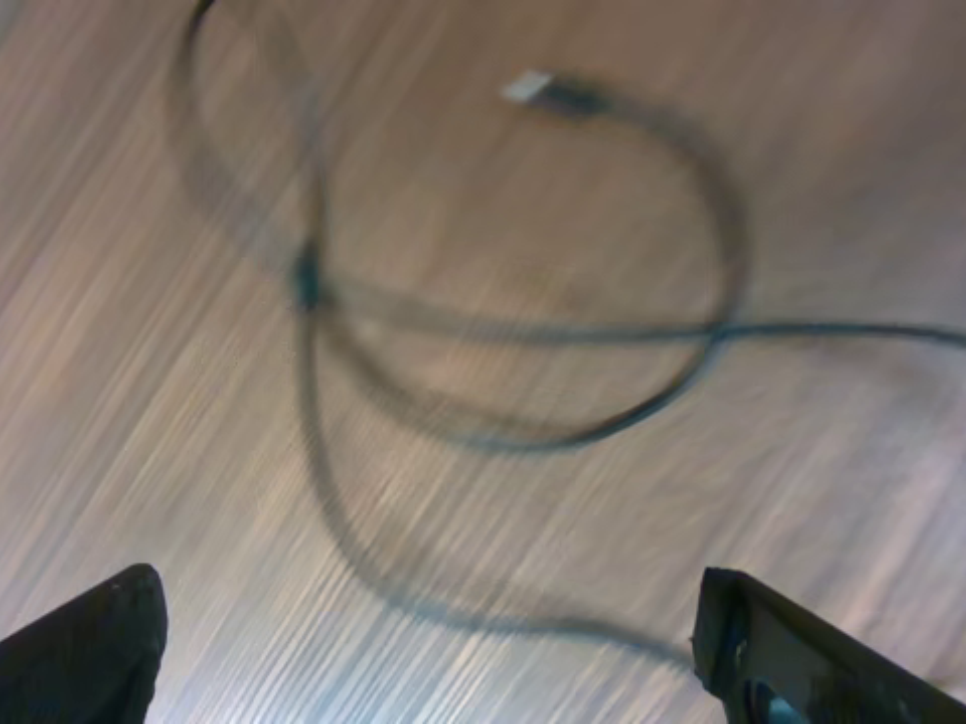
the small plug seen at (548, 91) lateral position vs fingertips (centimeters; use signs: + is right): 4
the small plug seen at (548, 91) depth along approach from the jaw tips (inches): 8
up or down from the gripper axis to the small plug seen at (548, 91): up
